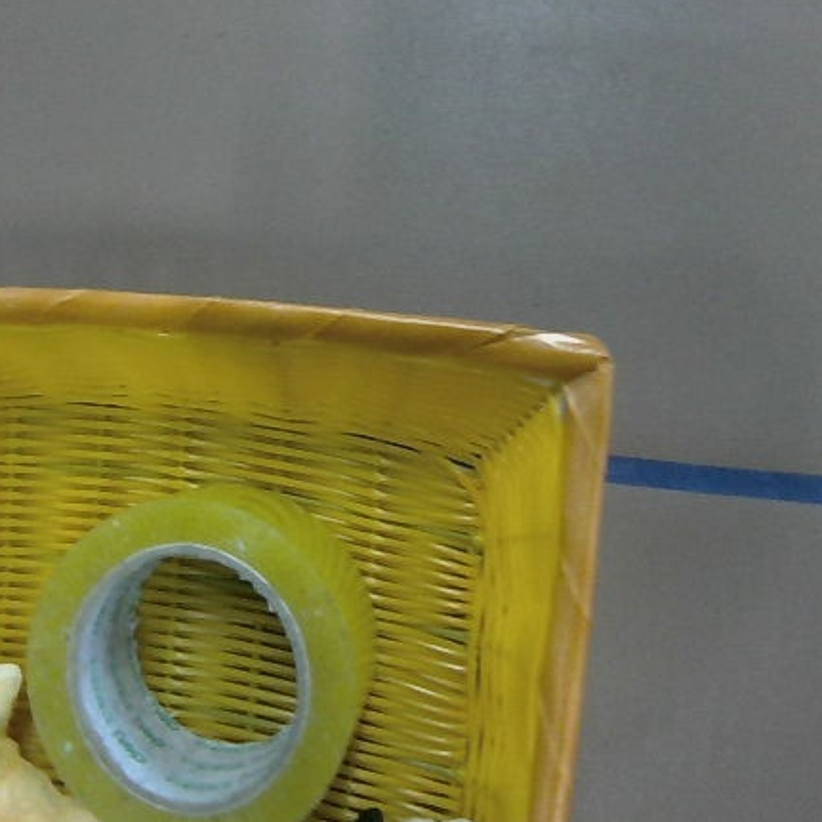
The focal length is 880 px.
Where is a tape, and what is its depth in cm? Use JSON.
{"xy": [164, 784], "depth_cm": 29.3}
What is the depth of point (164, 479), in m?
0.336
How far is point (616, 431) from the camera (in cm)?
32.3
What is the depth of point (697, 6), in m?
0.327
